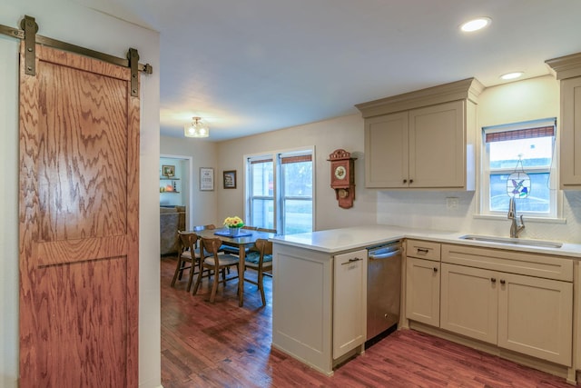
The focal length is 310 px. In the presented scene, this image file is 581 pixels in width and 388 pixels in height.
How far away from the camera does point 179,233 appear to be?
425 cm

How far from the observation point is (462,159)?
111 inches

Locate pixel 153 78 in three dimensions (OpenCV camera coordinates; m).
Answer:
(-0.84, -0.71, 1.89)

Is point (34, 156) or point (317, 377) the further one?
point (317, 377)

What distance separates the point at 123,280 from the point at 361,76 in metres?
2.39

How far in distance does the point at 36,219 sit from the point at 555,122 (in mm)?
3732

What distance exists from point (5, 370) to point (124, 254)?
0.68 m

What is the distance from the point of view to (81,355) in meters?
1.60

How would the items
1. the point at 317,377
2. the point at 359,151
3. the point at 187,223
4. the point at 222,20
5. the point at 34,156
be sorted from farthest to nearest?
1. the point at 187,223
2. the point at 359,151
3. the point at 317,377
4. the point at 222,20
5. the point at 34,156

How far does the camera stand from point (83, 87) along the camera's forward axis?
1.60m

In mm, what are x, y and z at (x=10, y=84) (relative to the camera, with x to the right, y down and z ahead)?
(-1306, -508, 1432)

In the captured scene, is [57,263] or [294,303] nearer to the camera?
[57,263]

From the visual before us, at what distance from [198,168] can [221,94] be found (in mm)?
3222

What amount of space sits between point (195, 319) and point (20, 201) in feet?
6.98

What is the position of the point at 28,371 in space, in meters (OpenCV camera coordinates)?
(-1.23, 0.83, 1.44)

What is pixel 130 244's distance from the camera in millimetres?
1751

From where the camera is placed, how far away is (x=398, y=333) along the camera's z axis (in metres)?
2.87

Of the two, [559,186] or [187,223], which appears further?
[187,223]

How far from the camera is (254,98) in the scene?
3371 millimetres

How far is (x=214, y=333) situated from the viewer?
283 cm

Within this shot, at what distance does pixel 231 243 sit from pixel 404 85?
2.51m

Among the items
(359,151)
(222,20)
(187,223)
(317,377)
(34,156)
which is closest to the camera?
(34,156)

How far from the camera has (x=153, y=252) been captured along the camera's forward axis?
1.89m
